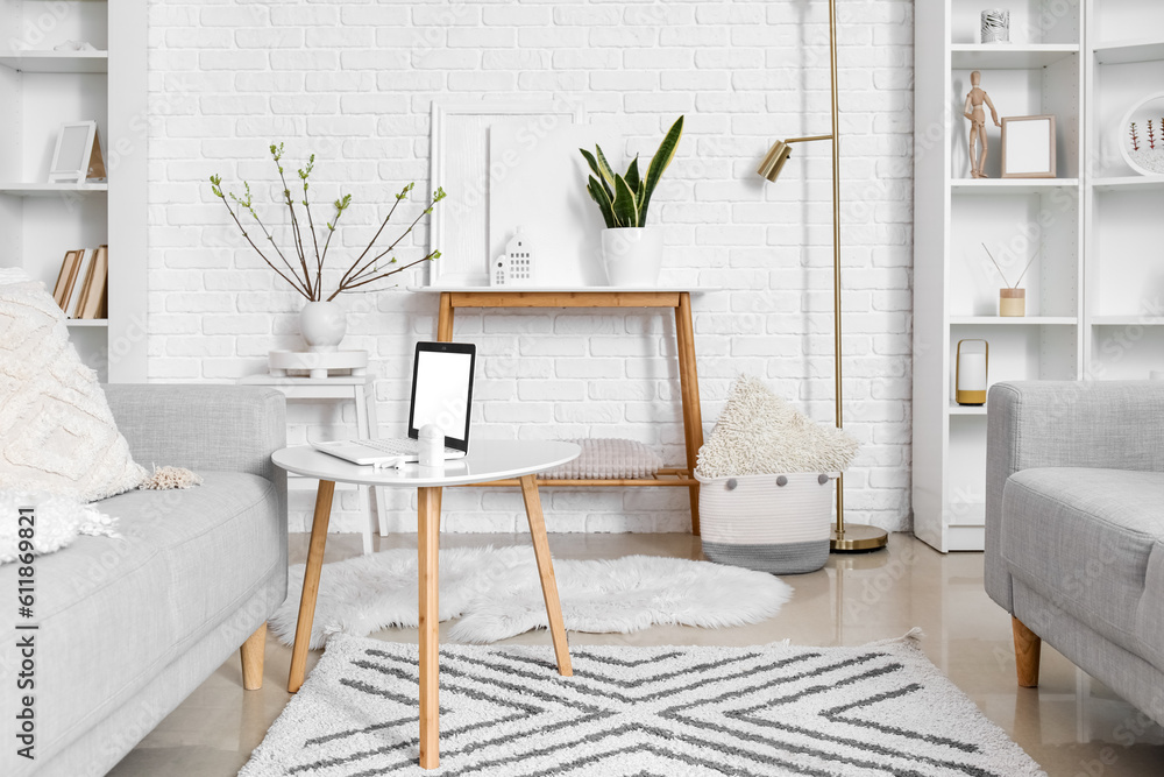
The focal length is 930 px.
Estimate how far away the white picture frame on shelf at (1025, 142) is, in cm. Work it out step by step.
Endpoints: (1028, 116), (1028, 178)
Physical size ≈ 20.3 cm
Apparent size = 178 − 116 = 62 px
Distance = focal length × physical size / apparent size = 930 × 20.3 / 62 = 304.5 cm
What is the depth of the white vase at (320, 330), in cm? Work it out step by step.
Endpoints: (322, 301), (322, 352)
Physical size ≈ 16.7 cm
Apparent size = 352 − 301 = 51 px
Distance = focal length × physical size / apparent size = 930 × 16.7 / 51 = 304.5 cm
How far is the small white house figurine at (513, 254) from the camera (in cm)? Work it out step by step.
Endpoints: (519, 227), (519, 284)
Physical size ≈ 19.4 cm
Apparent size = 284 − 227 = 57 px
Distance = focal length × physical size / apparent size = 930 × 19.4 / 57 = 316.5 cm
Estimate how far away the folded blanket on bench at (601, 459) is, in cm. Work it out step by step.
Endpoints: (543, 472), (657, 472)
Physical size ≈ 35.7 cm
Apparent size = 657 − 543 = 114 px
Distance = focal length × physical size / apparent size = 930 × 35.7 / 114 = 291.2 cm
